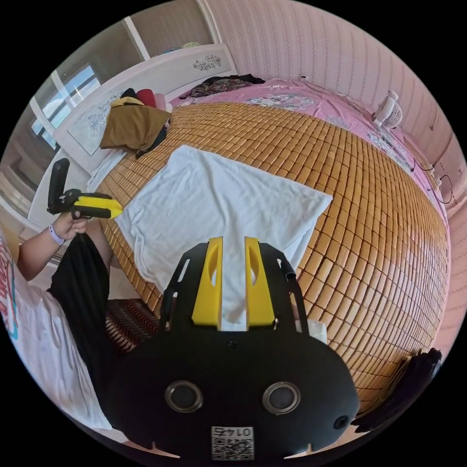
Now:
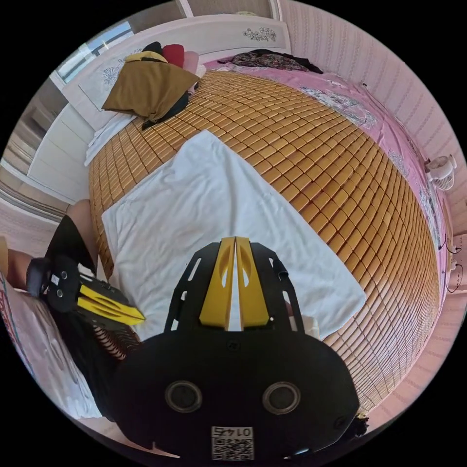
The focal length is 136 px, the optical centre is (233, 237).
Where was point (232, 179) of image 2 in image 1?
[207, 165]
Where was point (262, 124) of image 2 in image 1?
[221, 133]
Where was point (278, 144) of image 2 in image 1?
[234, 140]
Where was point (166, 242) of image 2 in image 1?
[170, 211]
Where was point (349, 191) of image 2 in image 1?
[290, 149]
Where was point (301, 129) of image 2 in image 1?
[248, 127]
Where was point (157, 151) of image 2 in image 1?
[153, 166]
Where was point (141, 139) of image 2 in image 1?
[137, 164]
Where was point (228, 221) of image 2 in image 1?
[210, 185]
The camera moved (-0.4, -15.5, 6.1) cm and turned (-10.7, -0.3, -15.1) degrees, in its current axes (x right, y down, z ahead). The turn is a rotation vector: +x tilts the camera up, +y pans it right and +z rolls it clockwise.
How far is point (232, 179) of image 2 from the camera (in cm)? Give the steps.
In image 1: (207, 165)
Lens distortion: too large to triangulate
Estimated depth ≈ 21.9 cm
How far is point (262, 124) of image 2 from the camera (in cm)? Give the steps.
In image 1: (221, 133)
Lens distortion: too large to triangulate
Estimated depth ≈ 25.2 cm
